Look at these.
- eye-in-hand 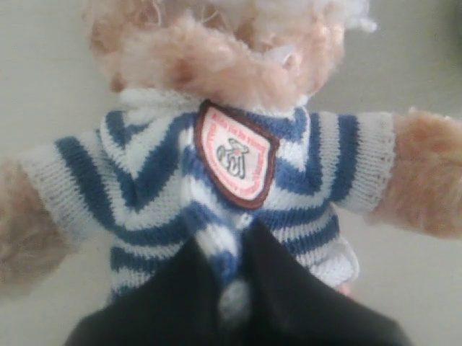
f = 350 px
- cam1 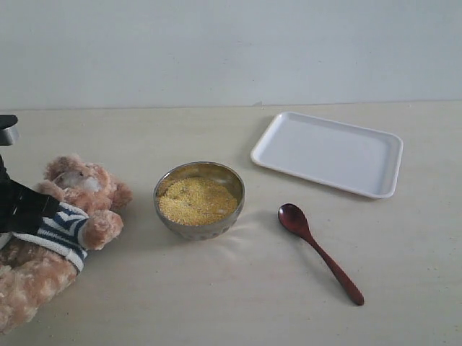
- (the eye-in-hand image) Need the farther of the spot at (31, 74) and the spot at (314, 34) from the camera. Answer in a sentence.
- The spot at (31, 74) is more distant.
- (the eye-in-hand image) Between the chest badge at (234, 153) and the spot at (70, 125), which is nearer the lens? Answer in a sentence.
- The chest badge at (234, 153) sits closer.
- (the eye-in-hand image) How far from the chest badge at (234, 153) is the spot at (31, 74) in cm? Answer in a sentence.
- I get 14.4 centimeters.
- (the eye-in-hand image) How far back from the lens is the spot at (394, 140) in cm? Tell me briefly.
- Somewhere near 13.4 centimeters.
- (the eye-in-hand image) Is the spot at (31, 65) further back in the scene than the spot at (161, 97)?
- yep
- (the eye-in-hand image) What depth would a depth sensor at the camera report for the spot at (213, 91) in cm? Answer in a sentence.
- The spot at (213, 91) sits about 12.2 centimeters away.
